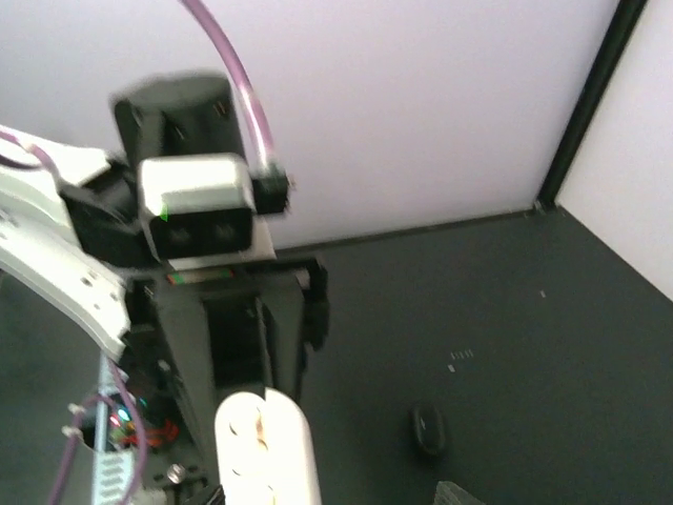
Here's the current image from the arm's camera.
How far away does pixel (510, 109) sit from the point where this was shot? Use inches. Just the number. 31.8
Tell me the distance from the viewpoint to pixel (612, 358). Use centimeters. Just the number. 63.9
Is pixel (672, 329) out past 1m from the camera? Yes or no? No
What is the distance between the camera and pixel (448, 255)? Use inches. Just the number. 30.8
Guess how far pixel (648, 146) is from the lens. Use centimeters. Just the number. 75.1
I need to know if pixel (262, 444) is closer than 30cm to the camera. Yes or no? Yes
